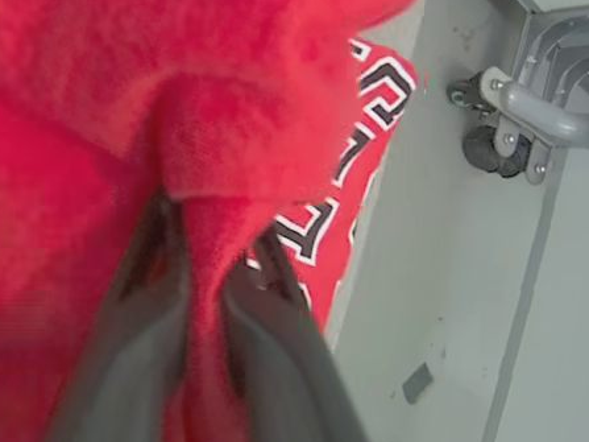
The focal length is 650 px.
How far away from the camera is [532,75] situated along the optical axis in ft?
3.119

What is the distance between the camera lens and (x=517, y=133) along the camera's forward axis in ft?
3.125

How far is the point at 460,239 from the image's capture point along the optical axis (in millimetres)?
970

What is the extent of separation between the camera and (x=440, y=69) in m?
0.894

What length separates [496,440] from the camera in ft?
2.995

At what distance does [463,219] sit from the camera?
978 mm

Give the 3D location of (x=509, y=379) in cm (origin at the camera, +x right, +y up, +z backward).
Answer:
(29.1, -21.3, -94.6)

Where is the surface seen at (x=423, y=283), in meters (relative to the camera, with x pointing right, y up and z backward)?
(0.171, -0.080, -0.910)

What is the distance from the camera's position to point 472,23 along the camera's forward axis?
0.919 metres

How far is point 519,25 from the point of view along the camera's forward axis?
0.965m

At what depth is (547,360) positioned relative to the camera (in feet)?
3.133

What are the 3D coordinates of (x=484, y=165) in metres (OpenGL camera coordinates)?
(0.268, 0.083, -0.959)
